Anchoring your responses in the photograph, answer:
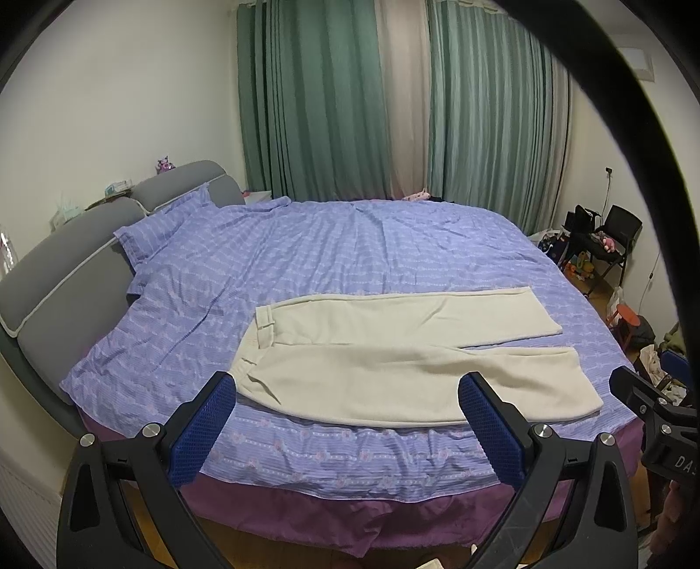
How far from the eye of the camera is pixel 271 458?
416 mm

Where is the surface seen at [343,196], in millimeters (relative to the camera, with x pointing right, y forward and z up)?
(-24, 2452, 969)

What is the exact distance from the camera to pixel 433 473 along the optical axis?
397mm

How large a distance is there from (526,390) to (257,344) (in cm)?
67.8

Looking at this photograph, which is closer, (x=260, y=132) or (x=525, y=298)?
(x=525, y=298)

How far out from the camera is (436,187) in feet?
7.412

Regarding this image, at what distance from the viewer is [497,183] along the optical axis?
2.151 m

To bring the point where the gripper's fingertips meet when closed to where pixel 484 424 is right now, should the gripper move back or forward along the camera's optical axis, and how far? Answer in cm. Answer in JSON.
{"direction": "back", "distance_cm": 4.3}

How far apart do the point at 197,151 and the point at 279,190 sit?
0.931 meters

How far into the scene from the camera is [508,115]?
1.710m

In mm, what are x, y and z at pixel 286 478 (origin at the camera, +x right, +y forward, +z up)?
(-108, 395, -326)

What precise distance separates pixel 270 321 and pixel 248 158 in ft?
7.258

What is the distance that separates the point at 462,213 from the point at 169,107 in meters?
2.108

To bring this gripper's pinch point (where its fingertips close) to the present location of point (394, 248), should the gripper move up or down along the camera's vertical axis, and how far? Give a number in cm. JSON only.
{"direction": "up", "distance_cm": 23.0}

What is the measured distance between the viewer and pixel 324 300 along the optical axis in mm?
784

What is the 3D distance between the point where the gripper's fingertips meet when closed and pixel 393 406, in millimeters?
433

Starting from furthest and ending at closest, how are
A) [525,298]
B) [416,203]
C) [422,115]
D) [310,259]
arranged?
[422,115] > [416,203] > [310,259] > [525,298]

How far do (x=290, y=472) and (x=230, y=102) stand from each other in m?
2.882

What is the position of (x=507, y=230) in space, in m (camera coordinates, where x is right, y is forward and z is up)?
(0.946, 1.331, 0.391)

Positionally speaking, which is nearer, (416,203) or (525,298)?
(525,298)

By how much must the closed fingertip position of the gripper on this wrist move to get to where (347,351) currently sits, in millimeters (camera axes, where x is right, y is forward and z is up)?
(4, 495, -93)

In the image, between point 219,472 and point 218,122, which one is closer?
point 219,472

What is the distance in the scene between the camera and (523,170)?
2007 millimetres

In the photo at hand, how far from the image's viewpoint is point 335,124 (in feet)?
6.718

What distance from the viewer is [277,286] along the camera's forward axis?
85.8cm

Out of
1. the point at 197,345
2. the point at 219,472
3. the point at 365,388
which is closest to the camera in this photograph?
the point at 219,472

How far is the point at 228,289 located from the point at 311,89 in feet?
6.799
